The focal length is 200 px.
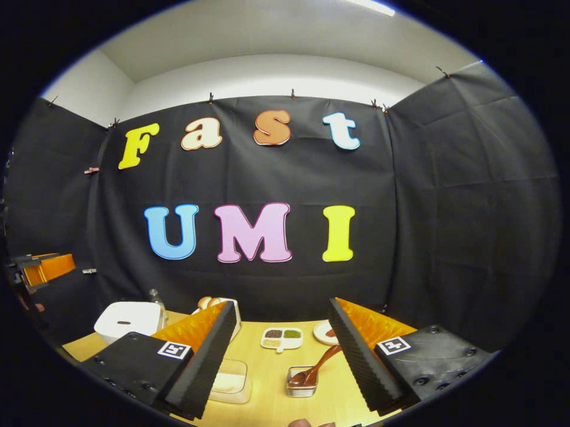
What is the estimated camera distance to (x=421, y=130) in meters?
0.741

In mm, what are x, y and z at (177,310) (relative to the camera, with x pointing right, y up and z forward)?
(-599, -615, 808)

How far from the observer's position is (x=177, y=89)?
937 millimetres

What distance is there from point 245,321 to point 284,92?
5.213 ft

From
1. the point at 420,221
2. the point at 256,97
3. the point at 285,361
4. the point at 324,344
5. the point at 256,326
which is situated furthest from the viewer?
the point at 256,97

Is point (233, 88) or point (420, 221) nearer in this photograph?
point (420, 221)

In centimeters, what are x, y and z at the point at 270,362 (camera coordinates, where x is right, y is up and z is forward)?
(-4.1, -54.7, 43.5)

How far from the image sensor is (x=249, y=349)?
51.2 cm

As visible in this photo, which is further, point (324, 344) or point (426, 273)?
point (426, 273)

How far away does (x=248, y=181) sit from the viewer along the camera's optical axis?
87.6 cm

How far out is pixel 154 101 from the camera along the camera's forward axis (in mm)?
868

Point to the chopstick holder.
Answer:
[302,384]

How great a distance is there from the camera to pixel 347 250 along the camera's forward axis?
87.9 centimetres

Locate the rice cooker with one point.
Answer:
(127, 319)

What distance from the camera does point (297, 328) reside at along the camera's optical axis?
0.645 metres

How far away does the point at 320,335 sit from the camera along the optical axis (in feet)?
1.881

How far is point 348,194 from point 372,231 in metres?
0.250

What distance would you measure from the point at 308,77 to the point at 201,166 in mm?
1075

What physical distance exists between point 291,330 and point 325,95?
152.9 centimetres
